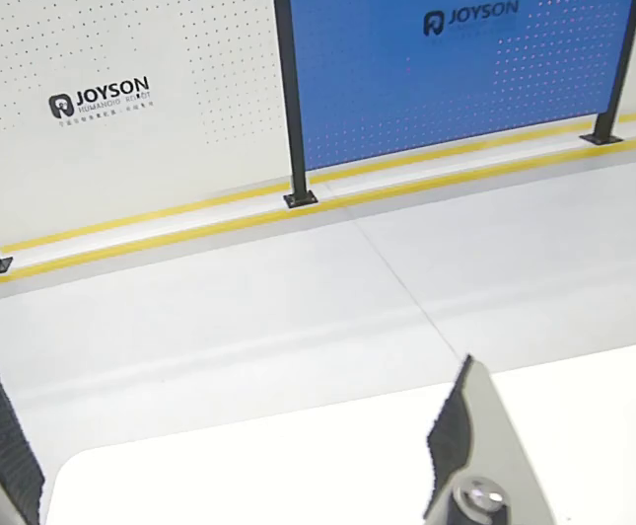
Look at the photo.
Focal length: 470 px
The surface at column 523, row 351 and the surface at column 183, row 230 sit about 4.6 ft from each other.
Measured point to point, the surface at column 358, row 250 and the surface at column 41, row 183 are 4.6 ft apart.
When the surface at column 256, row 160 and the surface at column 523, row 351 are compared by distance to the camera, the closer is the surface at column 523, row 351.
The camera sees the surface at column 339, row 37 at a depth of 6.6 ft.
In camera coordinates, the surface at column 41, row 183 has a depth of 6.4 ft.
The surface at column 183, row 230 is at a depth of 6.8 ft.
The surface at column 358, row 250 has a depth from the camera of 6.1 ft.
